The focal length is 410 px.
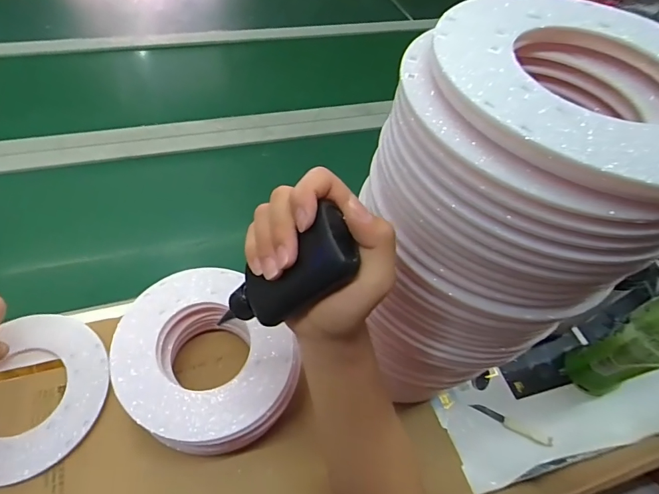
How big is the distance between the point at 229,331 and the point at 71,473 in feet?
0.76

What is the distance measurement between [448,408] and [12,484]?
506mm

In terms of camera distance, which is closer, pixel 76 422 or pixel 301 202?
pixel 301 202

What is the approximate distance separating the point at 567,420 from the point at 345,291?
0.66m

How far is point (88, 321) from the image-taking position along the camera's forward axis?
1.688 ft

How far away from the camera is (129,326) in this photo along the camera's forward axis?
0.44 m

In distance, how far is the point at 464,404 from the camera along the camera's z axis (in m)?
0.55

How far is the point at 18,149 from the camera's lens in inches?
26.79

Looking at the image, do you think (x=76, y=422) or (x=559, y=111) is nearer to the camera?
(x=559, y=111)

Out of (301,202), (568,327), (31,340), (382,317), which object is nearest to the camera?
(301,202)

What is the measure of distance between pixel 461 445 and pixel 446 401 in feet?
0.17

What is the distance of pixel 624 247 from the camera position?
0.24m

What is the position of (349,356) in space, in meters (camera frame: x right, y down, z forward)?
(0.013, 0.079, 0.301)

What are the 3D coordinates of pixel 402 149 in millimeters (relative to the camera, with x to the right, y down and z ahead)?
(46, -63, 273)

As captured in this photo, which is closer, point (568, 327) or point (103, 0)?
point (568, 327)

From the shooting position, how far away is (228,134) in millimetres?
776

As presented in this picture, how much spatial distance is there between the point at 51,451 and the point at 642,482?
76.1 centimetres

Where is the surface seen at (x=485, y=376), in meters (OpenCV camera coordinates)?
(0.206, 0.174, 0.578)

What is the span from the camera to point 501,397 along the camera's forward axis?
56.9 centimetres

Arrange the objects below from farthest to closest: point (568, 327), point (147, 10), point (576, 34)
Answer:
point (147, 10)
point (568, 327)
point (576, 34)

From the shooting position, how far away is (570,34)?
292 mm

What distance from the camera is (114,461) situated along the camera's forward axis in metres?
0.43

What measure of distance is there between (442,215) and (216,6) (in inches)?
45.12
